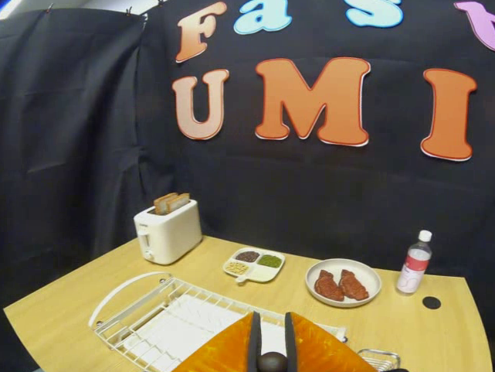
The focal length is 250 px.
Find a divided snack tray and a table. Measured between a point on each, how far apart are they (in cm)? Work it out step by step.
Divided snack tray: pixel (254, 264), depth ≈ 67.2 cm
Table: pixel (433, 356), depth ≈ 33.6 cm
Gap in the image plane ≈ 39.9 cm
Depth gap = 67.2 - 33.6 = 33.6 cm
Straight-line distance = sqrt(gap in the image plane^2 + depth gap^2) = sqrt(39.9^2 + 33.6^2) = 52.2 cm
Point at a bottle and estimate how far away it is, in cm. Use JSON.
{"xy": [414, 263], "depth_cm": 50.6}
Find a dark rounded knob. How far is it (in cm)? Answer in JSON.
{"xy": [272, 365], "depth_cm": 8.9}
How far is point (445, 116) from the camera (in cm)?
49.1
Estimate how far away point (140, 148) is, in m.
0.995
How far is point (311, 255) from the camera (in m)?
0.817
